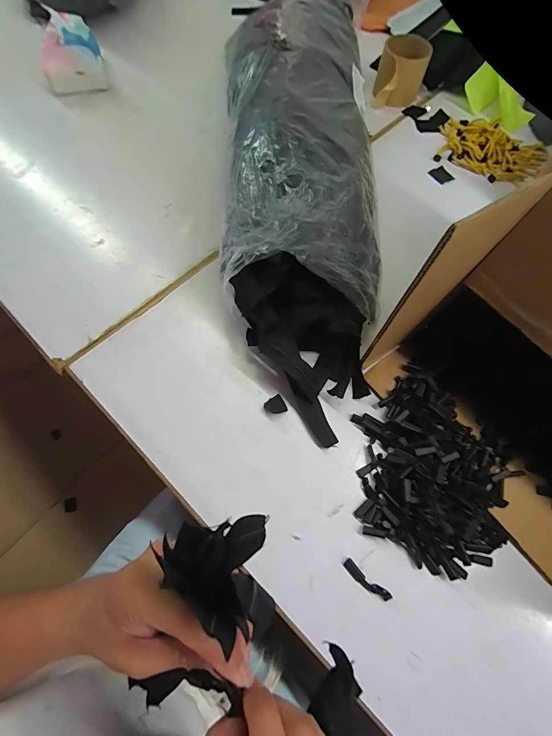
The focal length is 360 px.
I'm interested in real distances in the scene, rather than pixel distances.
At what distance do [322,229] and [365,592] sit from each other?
370 mm

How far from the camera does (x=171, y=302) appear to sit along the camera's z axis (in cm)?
49.3

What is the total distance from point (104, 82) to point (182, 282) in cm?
46.3

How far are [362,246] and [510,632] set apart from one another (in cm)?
43.1

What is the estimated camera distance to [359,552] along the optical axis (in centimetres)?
38.2

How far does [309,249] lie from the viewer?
0.329 m

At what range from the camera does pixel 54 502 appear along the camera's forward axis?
1.122 meters

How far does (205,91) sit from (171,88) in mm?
71

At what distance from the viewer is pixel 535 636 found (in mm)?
355

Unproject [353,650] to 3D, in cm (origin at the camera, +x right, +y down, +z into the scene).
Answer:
(7.5, 27.3, 34.4)

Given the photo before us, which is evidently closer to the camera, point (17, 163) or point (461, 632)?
point (461, 632)

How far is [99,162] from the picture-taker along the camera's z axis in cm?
59.8

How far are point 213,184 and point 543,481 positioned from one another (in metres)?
0.607

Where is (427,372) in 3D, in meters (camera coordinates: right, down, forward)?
(0.183, 0.006, 0.432)

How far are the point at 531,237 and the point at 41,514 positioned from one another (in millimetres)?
1356

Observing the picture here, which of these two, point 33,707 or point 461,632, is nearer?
point 33,707

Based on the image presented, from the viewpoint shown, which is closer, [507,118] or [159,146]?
[159,146]

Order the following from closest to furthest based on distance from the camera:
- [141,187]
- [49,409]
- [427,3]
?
[141,187] < [427,3] < [49,409]

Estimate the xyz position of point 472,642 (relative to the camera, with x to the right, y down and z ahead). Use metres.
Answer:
(0.194, 0.271, 0.353)

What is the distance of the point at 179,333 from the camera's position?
473mm

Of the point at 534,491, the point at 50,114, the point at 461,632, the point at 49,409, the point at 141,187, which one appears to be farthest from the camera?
the point at 49,409

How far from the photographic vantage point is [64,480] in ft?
3.792

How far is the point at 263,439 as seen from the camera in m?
0.420
